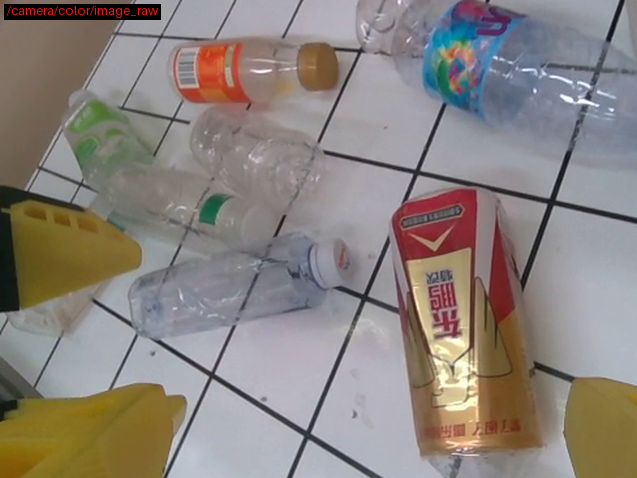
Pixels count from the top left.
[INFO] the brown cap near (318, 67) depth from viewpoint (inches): 16.5
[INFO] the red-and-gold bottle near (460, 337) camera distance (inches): 10.1
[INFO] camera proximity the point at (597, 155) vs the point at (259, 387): point at (597, 155)
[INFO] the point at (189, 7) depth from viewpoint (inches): 24.2
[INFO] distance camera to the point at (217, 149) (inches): 18.2
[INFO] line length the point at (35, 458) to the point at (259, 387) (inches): 12.6
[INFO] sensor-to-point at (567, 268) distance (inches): 11.8
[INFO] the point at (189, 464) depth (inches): 15.6
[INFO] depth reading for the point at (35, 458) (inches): 2.9
